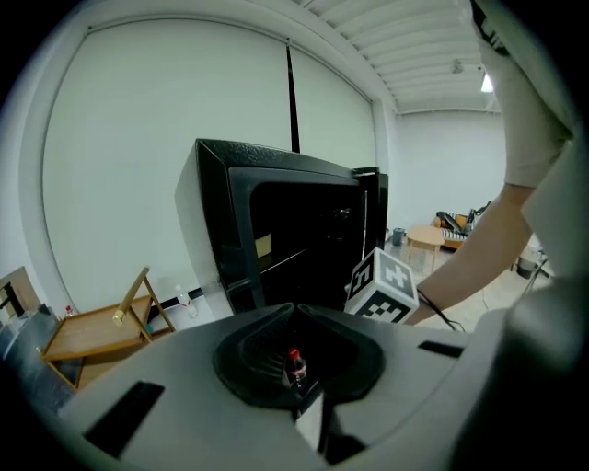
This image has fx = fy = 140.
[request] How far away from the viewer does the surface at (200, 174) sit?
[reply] Around 8.0 cm
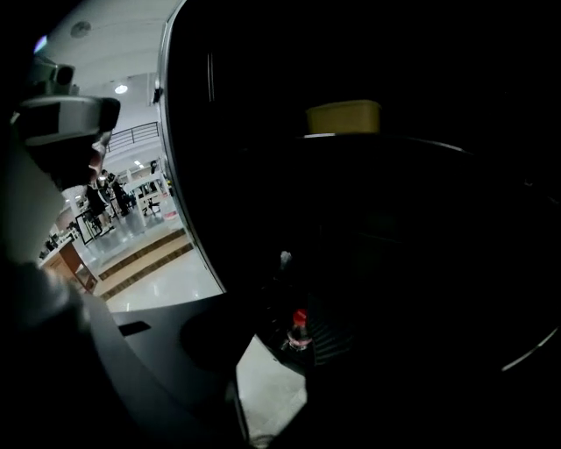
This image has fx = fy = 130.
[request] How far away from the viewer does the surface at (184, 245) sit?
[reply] Around 139.3 cm
